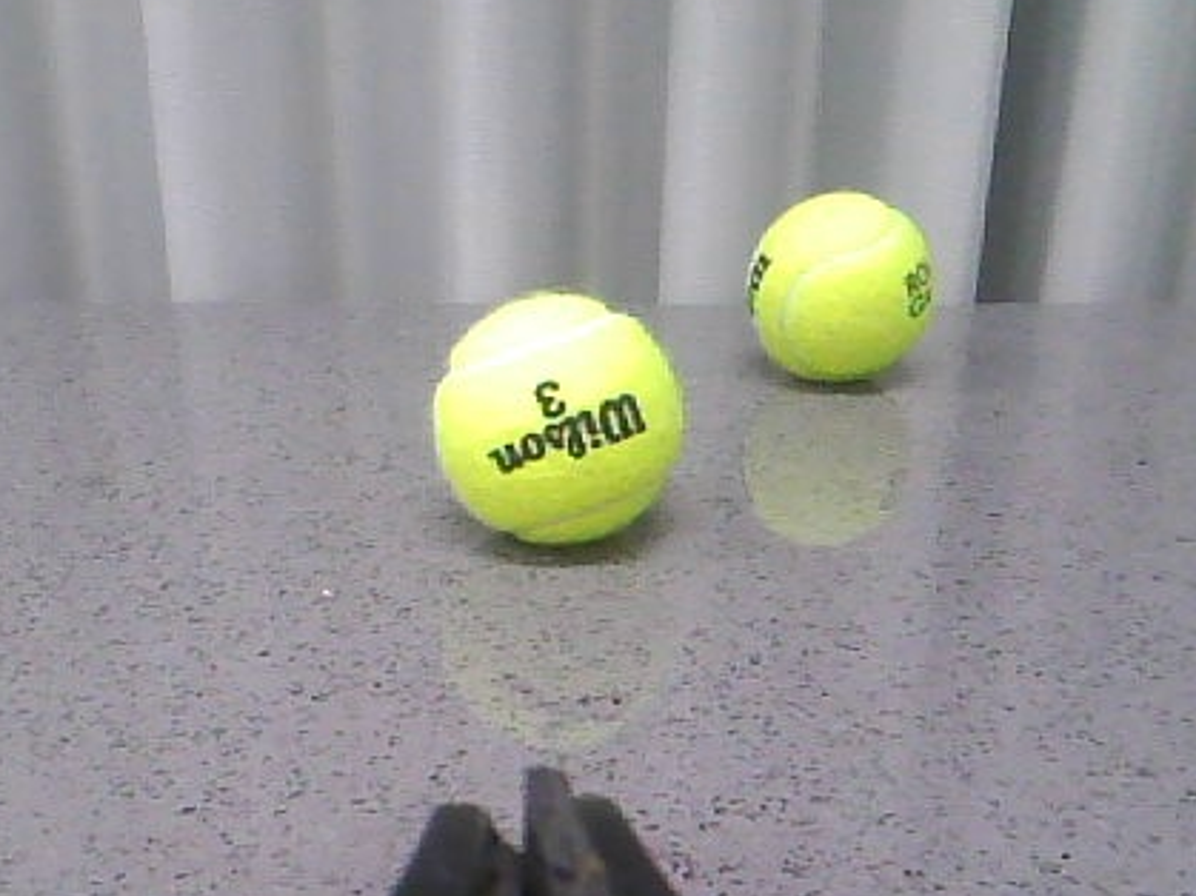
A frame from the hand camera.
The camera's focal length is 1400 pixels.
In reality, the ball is 6.7 centimeters wide.
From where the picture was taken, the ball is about 35.7 centimeters away.
